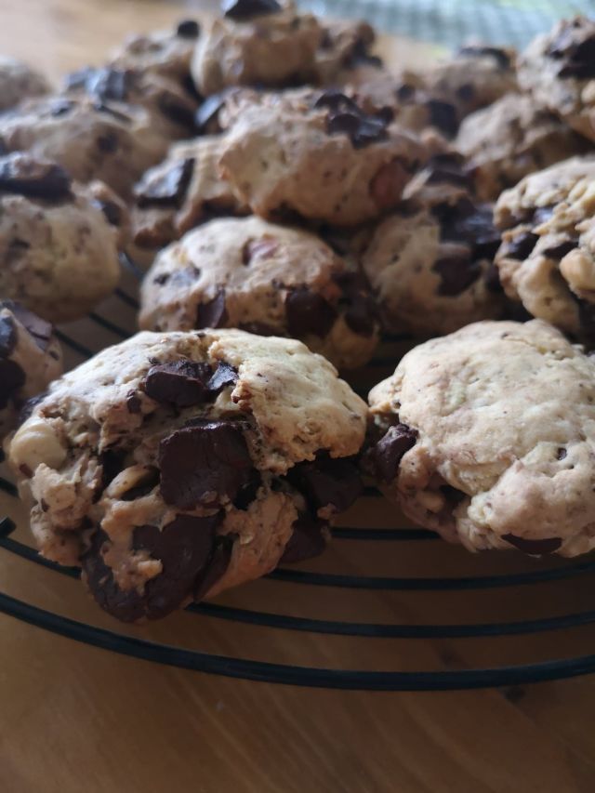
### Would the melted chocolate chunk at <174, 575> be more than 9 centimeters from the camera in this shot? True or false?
true

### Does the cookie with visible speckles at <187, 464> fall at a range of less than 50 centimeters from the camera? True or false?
true

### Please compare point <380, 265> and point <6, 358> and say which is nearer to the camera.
point <6, 358>

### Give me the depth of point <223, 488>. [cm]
20.3 centimeters

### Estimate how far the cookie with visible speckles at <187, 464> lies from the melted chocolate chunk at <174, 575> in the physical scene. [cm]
2.1 centimeters

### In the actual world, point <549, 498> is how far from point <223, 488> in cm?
5.9 centimeters

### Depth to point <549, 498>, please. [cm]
19.6 centimeters

